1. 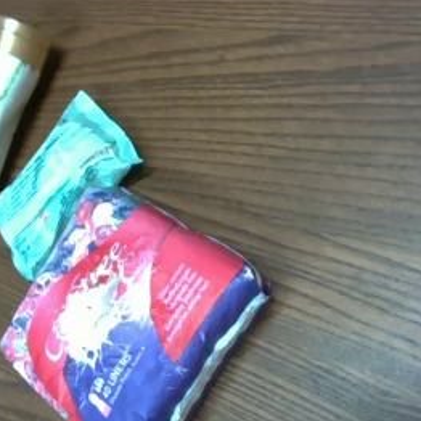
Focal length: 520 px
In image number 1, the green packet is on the left.
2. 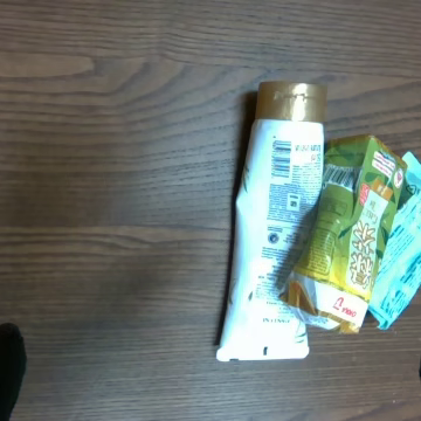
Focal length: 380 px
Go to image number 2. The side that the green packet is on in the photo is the right.
